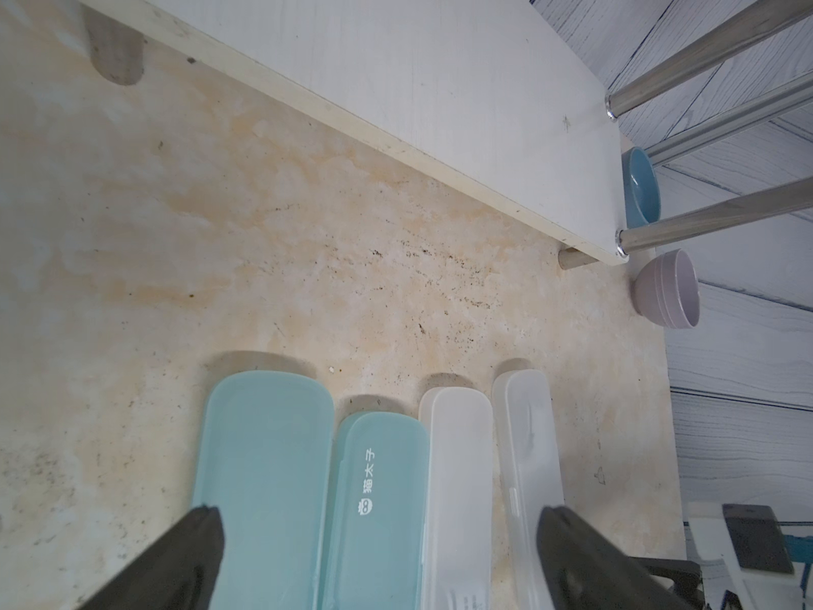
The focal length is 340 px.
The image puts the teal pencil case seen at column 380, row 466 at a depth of 23 cm.
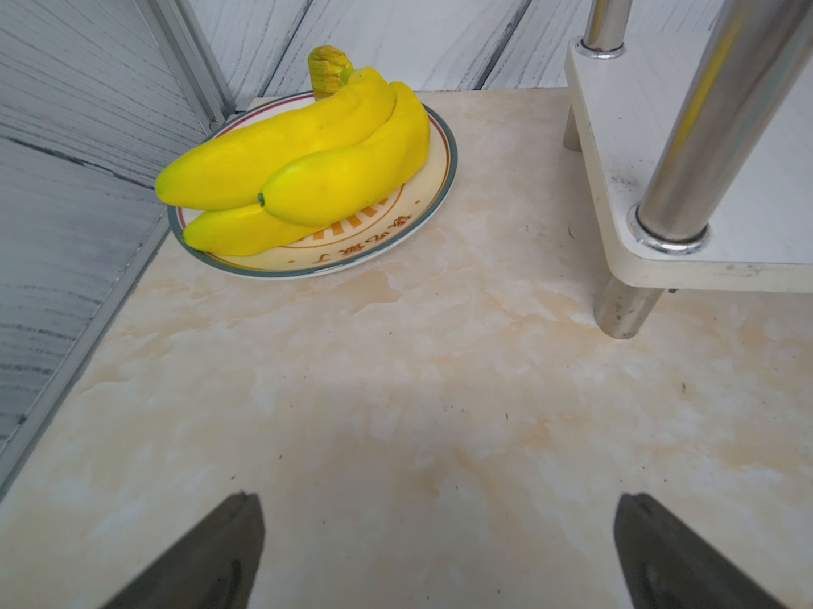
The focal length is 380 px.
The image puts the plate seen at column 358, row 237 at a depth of 24 cm.
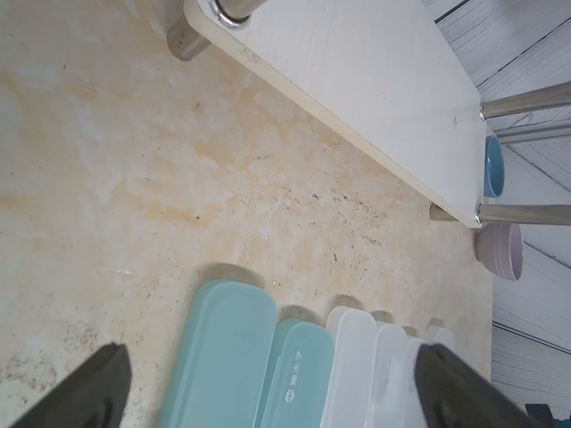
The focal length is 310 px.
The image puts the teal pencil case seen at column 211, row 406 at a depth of 22 cm.
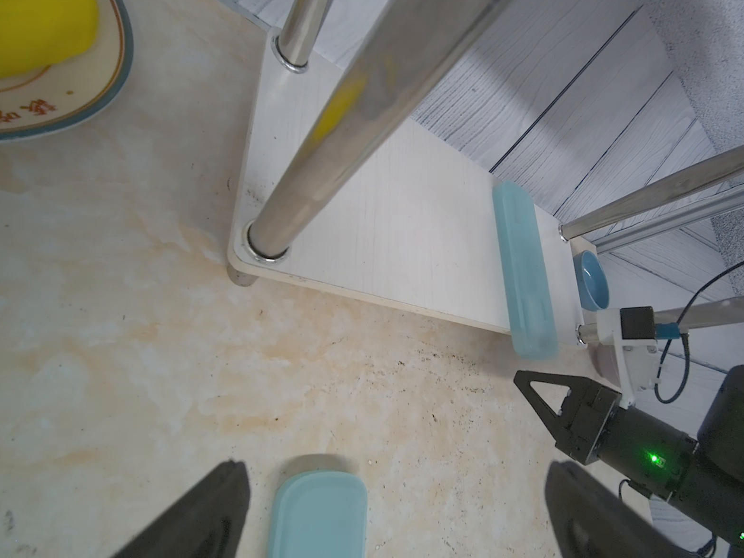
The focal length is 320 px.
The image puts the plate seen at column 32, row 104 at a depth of 19 cm.
